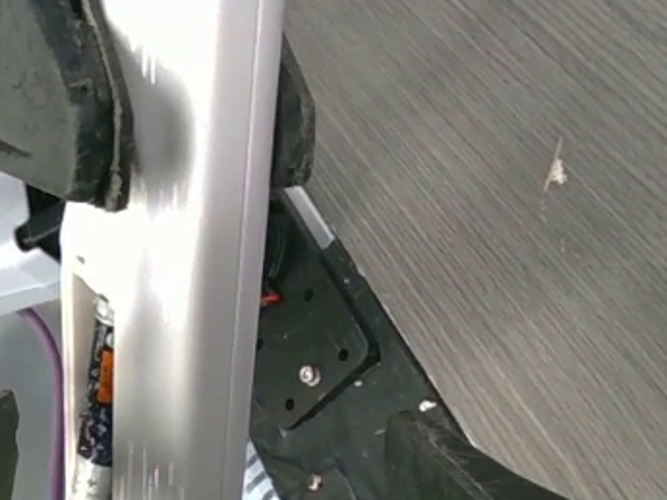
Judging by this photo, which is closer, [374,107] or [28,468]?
[374,107]

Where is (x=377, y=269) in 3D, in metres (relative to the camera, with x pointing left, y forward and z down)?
(-0.020, 0.421, 0.010)

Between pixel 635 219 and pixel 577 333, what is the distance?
0.050 meters

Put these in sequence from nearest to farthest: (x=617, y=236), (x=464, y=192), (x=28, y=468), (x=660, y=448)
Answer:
(x=660, y=448) → (x=617, y=236) → (x=464, y=192) → (x=28, y=468)

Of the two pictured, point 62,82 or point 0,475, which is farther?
point 0,475

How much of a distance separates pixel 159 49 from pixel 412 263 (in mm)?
304

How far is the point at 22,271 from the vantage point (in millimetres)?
359

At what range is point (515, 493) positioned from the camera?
103 mm

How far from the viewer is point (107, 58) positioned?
11.2cm

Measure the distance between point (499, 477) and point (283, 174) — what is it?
0.052m

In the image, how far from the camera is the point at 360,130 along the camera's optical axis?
0.450m

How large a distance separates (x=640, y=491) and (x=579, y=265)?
0.093 meters

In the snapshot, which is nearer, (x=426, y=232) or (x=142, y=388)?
(x=142, y=388)

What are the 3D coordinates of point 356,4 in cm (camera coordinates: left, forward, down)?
(-1.0, 47.3, -13.2)

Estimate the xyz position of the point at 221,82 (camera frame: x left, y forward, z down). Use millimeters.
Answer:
(15, 111, -22)

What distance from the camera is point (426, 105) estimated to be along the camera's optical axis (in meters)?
0.428

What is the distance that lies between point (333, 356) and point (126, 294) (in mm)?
293

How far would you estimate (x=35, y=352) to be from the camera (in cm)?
58.6

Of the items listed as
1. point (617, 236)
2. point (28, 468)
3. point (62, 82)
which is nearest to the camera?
point (62, 82)

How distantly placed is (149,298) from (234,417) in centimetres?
2.3

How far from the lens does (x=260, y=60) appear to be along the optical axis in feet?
0.370

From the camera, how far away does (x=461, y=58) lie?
1.384ft

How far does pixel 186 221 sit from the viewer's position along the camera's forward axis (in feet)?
0.380
